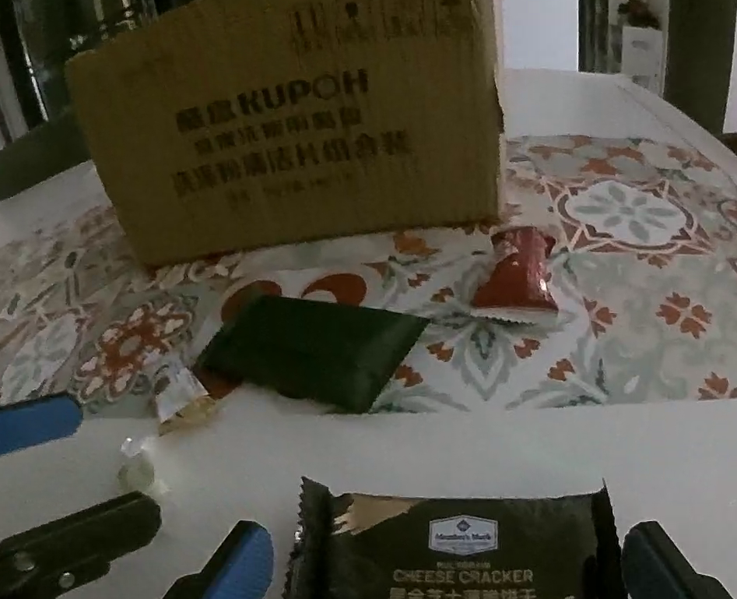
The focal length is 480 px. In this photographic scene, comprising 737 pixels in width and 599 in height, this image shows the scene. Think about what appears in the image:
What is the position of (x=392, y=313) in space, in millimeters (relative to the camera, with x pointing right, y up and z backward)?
(10, -6, -194)

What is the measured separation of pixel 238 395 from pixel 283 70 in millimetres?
150

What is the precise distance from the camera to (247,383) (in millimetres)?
192

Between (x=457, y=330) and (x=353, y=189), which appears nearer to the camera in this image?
(x=457, y=330)

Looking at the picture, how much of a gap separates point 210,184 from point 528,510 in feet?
0.749

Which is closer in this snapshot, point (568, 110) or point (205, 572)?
point (205, 572)

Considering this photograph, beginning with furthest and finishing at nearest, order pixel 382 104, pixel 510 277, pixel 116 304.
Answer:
1. pixel 116 304
2. pixel 382 104
3. pixel 510 277

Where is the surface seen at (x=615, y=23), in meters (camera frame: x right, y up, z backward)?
(1.655, 2.138, -2.781)

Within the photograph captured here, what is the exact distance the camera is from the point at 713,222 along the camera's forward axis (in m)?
0.234

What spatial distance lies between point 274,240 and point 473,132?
0.416ft

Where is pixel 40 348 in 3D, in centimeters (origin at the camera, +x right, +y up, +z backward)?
(-22.1, -2.0, -26.6)

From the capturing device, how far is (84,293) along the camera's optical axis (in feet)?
1.009

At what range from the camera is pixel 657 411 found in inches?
5.61

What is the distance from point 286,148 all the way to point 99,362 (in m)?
0.150

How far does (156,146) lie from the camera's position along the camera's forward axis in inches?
9.47

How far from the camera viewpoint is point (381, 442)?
0.157 metres

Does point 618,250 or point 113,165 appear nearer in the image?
point 618,250

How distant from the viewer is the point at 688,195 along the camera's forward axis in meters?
0.264

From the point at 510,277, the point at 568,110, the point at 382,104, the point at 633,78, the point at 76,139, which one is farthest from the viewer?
the point at 633,78

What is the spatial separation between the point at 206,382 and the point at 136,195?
136mm

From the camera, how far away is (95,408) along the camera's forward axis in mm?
205

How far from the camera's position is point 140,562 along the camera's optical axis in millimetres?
135

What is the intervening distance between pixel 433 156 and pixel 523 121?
220 mm
